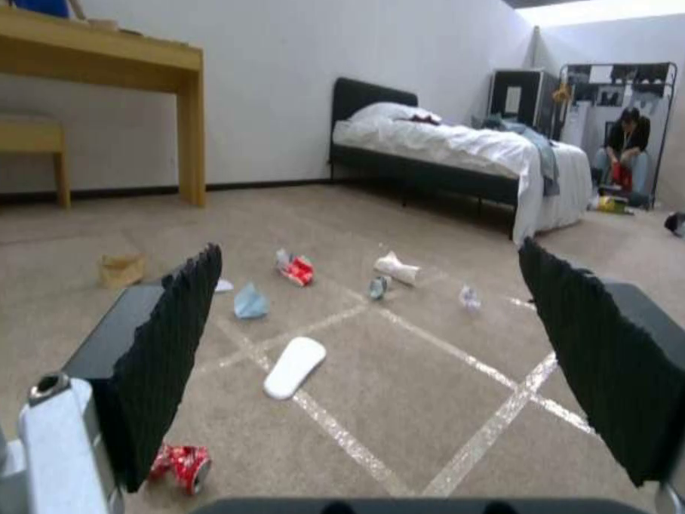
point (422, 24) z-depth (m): 4.5
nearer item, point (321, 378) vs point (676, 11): point (321, 378)
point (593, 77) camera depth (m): 5.2
